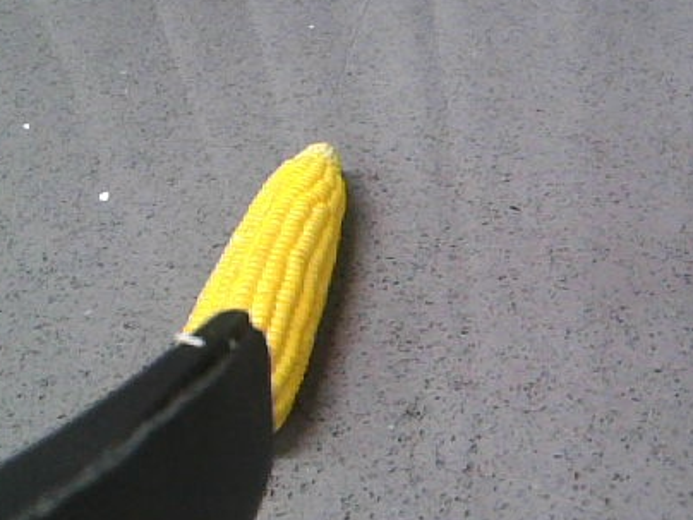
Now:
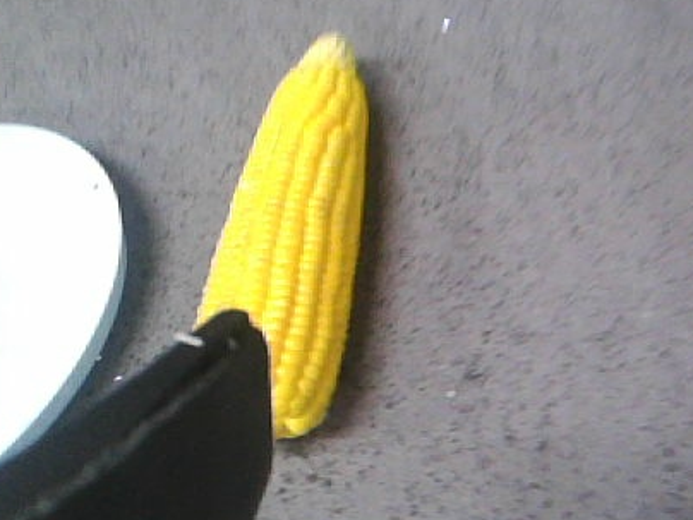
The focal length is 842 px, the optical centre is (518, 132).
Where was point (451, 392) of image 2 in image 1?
[392, 425]
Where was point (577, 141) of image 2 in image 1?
[520, 239]
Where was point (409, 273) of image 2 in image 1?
[365, 333]
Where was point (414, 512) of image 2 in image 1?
[347, 517]
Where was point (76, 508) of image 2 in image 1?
on the gripper
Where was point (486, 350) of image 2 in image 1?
[426, 394]
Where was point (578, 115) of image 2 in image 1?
[523, 220]
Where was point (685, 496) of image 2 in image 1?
[587, 509]
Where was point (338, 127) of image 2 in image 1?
[322, 203]
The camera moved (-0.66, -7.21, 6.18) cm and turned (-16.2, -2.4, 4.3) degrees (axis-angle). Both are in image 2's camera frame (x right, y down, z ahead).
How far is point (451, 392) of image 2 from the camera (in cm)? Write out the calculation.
Match in image 1: (392, 425)
Lens distortion: small
With the camera's turn undone = (392, 425) rotated by (16.2, 2.4, -4.3) degrees = (446, 182)
Parallax in y = 182 - 392 = -210 px
Pixels from centre = 182 - 132 = 50 px
Depth = (focal length × move down - pixels from centre × move ahead) / parallax = (842 × (-7.21) - 50 × 6.18) / (-210) = (-6070.82 - 309) / (-210) = -6379.82 / (-210) = 30.4 cm
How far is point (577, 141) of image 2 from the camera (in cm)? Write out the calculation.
Match in image 1: (520, 239)
Lens distortion: small
With the camera's turn undone = (520, 239) rotated by (16.2, 2.4, -4.3) degrees = (555, -2)
Parallax in y = -2 - 141 = -143 px
Pixels from centre = -2 - 132 = -134 px
Depth = (focal length × move down - pixels from centre × move ahead) / parallax = (842 × (-7.21) - (-134) × 6.18) / (-143) = (-6070.82 - (-828.12)) / (-143) = -5242.7 / (-143) = 36.7 cm
